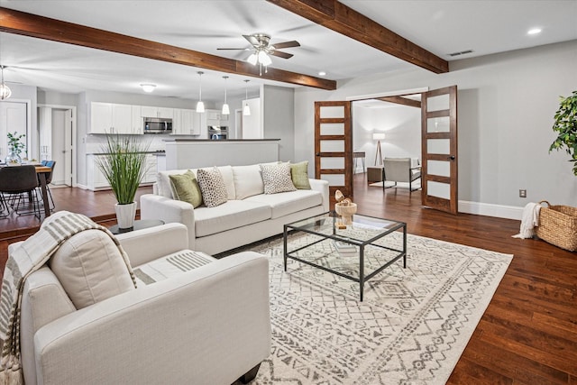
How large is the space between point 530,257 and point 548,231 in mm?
633

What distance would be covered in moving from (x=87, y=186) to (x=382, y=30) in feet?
24.2

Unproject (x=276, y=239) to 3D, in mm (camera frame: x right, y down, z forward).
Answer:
(-144, 553, 3963)

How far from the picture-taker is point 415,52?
4512mm

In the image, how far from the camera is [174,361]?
1246 mm

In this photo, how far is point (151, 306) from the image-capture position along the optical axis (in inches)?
46.6

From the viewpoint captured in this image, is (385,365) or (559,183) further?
(559,183)

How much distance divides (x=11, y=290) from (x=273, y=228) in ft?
9.00

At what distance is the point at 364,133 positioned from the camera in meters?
11.8

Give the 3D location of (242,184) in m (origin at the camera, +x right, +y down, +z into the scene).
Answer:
(-0.56, -0.10, 4.15)

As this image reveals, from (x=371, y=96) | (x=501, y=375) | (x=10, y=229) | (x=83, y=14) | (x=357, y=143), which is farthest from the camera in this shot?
(x=357, y=143)

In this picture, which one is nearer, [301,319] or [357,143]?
[301,319]

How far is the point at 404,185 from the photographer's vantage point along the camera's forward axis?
8.84m

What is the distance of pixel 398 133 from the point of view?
1151 centimetres

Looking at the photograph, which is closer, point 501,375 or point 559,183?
point 501,375

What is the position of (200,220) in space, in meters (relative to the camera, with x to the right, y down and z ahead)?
(-0.81, 0.26, 3.11)

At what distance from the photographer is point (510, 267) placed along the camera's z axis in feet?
10.1

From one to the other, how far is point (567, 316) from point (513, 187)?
10.5 ft

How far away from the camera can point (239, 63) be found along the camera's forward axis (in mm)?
5305

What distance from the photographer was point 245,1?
122 inches

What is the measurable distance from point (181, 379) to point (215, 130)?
349 inches

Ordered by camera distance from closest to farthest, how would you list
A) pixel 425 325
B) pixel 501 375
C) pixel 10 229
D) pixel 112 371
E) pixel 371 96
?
pixel 112 371
pixel 501 375
pixel 425 325
pixel 10 229
pixel 371 96

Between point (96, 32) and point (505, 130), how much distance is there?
554 cm
